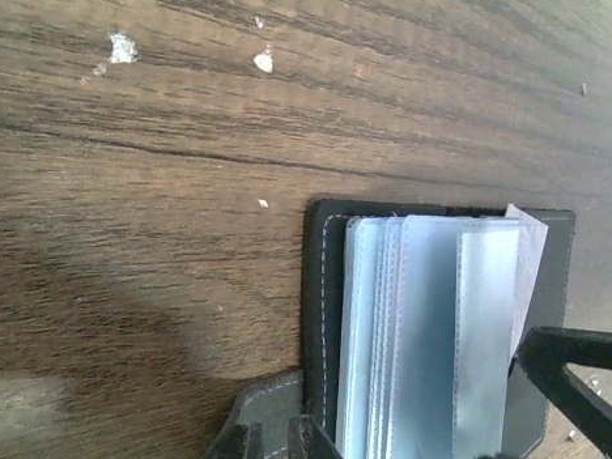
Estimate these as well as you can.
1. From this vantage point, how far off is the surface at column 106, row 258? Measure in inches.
approx. 4 in
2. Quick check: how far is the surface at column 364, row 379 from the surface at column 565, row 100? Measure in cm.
approx. 17 cm
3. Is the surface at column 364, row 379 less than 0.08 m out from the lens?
no
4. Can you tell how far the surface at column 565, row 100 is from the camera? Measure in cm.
approx. 23 cm
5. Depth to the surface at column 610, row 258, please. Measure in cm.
approx. 30 cm
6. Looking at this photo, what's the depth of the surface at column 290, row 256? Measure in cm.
approx. 12 cm
